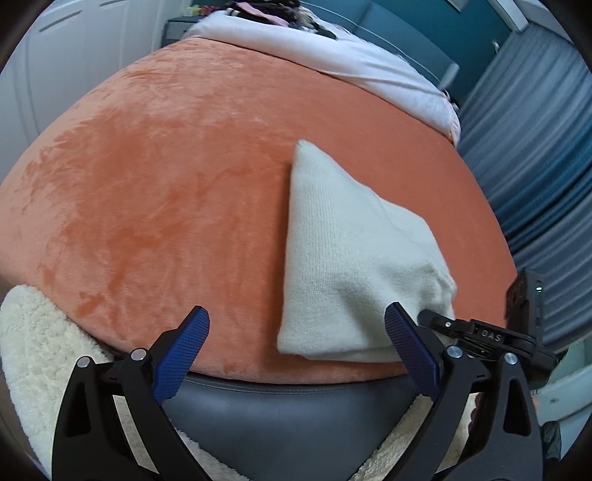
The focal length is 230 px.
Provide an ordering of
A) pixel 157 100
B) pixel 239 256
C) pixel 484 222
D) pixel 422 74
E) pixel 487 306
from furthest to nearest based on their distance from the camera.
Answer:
pixel 422 74, pixel 484 222, pixel 487 306, pixel 157 100, pixel 239 256

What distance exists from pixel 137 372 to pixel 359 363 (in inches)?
9.57

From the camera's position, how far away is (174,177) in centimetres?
25.4

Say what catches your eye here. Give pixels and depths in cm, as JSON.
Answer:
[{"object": "white sheet", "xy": [352, 70], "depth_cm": 79.1}, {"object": "garment", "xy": [343, 259], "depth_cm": 20.1}]

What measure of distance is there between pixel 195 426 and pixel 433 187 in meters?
0.74

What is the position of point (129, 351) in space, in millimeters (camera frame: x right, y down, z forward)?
(-153, 100, 150)

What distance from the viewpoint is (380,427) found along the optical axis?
20.4 centimetres

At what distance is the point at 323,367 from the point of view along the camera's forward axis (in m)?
0.22

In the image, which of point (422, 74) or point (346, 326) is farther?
point (422, 74)

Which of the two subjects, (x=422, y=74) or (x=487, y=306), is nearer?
(x=487, y=306)

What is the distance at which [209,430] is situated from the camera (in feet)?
0.49

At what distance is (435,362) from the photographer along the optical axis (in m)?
0.07

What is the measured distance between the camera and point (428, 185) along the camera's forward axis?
1.851ft

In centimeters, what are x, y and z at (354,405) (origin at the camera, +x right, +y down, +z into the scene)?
(6.9, 19.0, 21.2)

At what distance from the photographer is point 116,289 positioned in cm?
16.6

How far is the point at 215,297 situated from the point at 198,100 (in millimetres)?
391

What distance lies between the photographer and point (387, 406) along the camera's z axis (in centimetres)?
22.2

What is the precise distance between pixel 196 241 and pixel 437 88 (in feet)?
7.29
